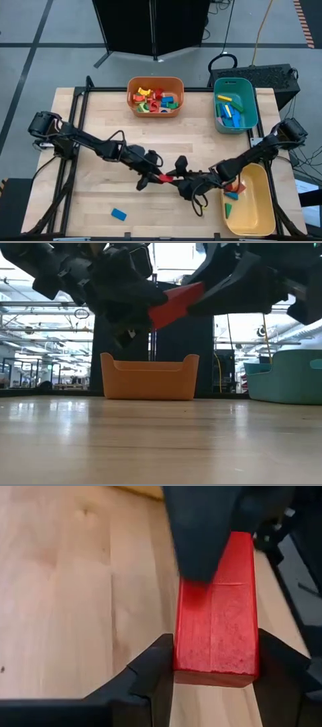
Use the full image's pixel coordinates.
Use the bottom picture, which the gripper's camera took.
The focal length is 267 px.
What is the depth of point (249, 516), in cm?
13.0
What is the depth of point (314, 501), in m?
0.594
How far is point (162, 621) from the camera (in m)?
0.242
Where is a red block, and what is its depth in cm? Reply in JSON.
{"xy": [216, 620], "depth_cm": 8.9}
